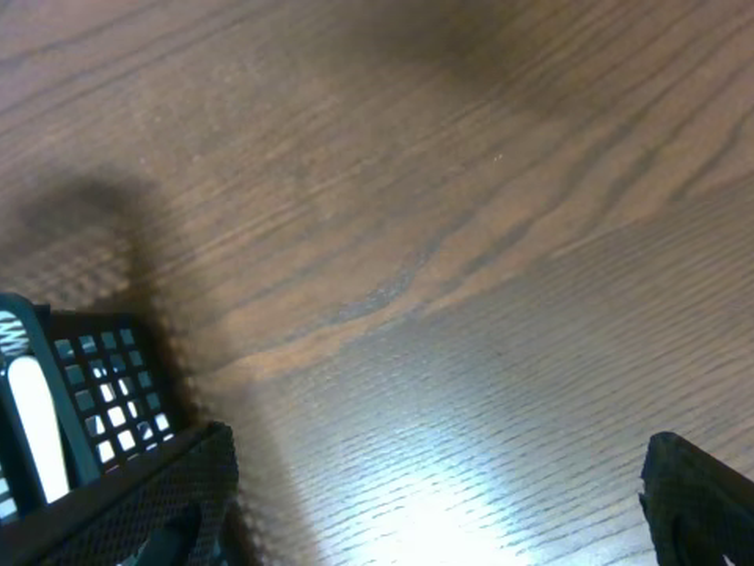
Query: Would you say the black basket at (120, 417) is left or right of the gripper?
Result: left
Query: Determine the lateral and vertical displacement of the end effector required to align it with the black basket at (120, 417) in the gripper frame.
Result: 15.1 centimetres to the left and 8.9 centimetres down
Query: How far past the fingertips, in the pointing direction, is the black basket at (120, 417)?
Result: approx. 12.0 centimetres
